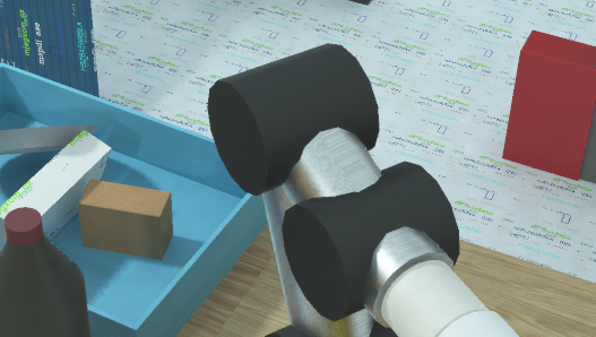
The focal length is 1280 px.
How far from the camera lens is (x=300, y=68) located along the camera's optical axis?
43.83 inches

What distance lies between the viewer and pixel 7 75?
63.66 inches

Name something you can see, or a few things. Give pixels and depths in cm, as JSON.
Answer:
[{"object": "bottle", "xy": [40, 336], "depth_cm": 107.7}, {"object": "box", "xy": [126, 218], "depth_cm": 142.5}, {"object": "plate", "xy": [25, 139], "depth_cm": 144.6}]

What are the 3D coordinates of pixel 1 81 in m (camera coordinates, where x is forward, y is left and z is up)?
(1.622, 0.376, 0.110)

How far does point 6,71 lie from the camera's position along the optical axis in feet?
5.30

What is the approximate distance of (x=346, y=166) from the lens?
1092mm

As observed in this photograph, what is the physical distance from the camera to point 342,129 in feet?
3.64

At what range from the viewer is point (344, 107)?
3.634 ft

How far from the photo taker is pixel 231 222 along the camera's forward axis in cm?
140.8

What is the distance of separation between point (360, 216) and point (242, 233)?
0.40 m

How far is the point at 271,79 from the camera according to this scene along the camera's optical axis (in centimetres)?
109.9

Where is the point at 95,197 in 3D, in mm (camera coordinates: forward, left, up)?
(1433, 227, -32)
